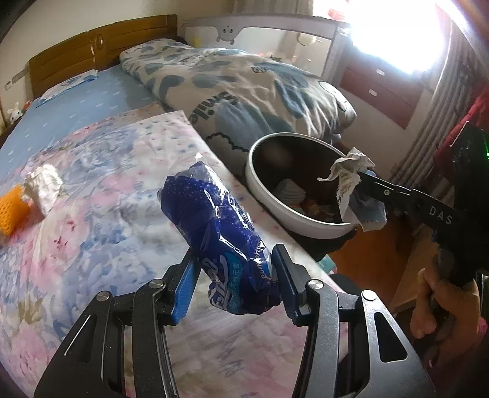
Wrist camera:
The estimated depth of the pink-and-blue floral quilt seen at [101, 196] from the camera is 21.3 cm.
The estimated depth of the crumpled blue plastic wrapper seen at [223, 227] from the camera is 10.7 cm.
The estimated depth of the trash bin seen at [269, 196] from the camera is 21.6 cm.
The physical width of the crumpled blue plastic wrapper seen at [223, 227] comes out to 4.1 cm.
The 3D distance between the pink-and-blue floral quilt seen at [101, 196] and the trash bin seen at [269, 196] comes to 22.4 cm.
